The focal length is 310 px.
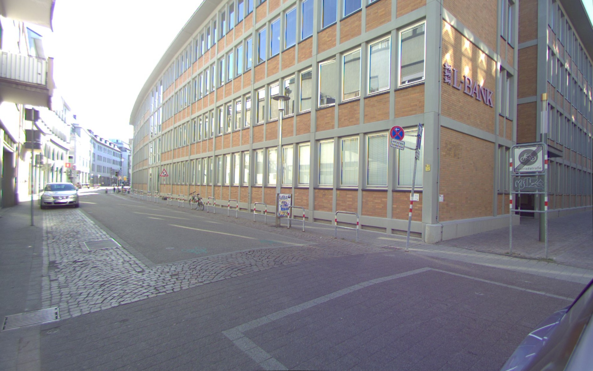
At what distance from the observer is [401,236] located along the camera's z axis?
379 inches

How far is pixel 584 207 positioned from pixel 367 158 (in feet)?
75.1

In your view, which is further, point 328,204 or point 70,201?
point 70,201

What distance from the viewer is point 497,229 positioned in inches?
458

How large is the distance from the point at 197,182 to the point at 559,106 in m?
24.9

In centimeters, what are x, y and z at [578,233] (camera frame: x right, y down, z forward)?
(1039, 179, 1113)

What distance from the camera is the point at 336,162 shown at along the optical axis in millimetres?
12096

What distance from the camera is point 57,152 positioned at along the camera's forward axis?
5473cm

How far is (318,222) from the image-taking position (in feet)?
41.5

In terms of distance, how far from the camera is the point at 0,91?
34.2 ft

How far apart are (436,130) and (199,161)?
59.3ft

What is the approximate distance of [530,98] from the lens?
58.7 ft

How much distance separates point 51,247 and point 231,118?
43.3ft

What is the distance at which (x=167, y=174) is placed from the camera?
29.1 meters

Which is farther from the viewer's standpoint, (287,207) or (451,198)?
(287,207)

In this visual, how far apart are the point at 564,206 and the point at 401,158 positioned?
17531mm

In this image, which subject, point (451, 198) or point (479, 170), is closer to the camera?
point (451, 198)

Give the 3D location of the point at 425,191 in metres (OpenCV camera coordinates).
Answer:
(3.99, 0.29, 9.23)

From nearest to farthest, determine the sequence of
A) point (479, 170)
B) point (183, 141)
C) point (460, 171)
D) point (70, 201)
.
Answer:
point (460, 171), point (479, 170), point (70, 201), point (183, 141)

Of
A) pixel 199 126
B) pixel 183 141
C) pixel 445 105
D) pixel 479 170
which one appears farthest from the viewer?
pixel 183 141

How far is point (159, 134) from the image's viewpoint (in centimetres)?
3404

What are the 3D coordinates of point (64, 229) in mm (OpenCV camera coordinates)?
(-7101, 1424, 9552)

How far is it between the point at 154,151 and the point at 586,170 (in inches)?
1688
